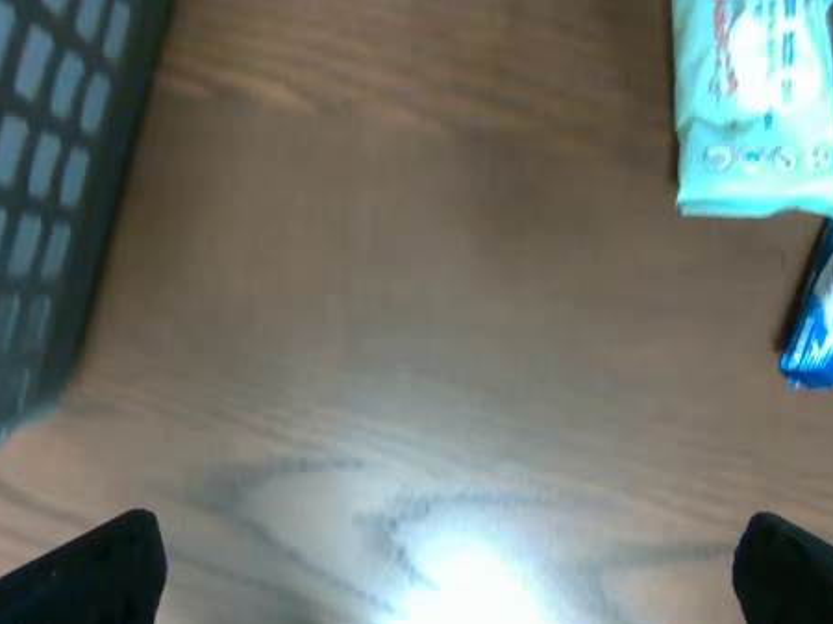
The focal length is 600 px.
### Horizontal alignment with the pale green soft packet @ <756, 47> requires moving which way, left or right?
Should be right.

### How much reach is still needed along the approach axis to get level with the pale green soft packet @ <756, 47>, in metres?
Approx. 0.234 metres.

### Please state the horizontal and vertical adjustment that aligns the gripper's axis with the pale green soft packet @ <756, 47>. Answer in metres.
Shift 0.144 metres right and 0.069 metres up.

